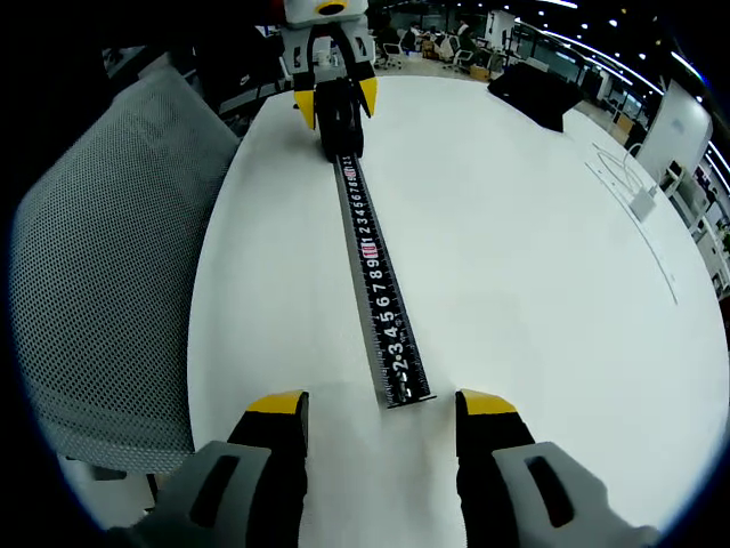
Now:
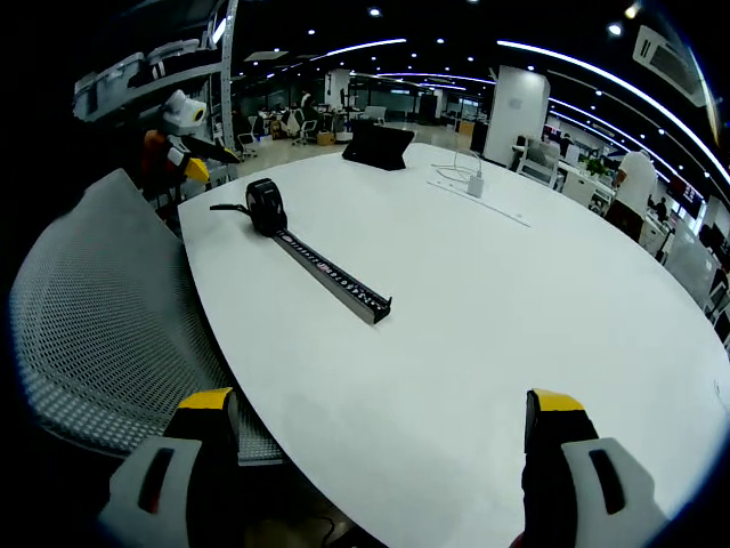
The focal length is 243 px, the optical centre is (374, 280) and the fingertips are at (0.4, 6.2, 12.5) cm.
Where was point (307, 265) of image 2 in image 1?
[349, 234]
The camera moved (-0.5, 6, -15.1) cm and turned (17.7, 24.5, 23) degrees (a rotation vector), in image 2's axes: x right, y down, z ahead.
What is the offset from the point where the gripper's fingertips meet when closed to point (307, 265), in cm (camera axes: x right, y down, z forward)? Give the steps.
Same point in image 1: (349, 234)
Lens distortion: small
With the camera's turn undone = (349, 234) rotated by (-17.7, -24.5, -23) degrees = (231, 347)
Shift in y = 347 - 265 = 82 px
Pixels from centre = 347 - 280 = 67 px
Depth = (focal length * move down - pixels from centre * move ahead) / shift = (243 * 6 - 67 * (-15.1)) / 82 = (1458 - (-1011.7)) / 82 = 2469.7 / 82 = 30.1 cm
Right of the camera ~ -8.6 cm
Down from the camera ~ -1.9 cm
Offset = (right, down, depth) - fingertips = (-8.6, -1.9, 30.1) - (0.4, 6.2, 12.5) = (-9.0, -8.1, 17.6) cm
Is that point where the fingertips would close? no
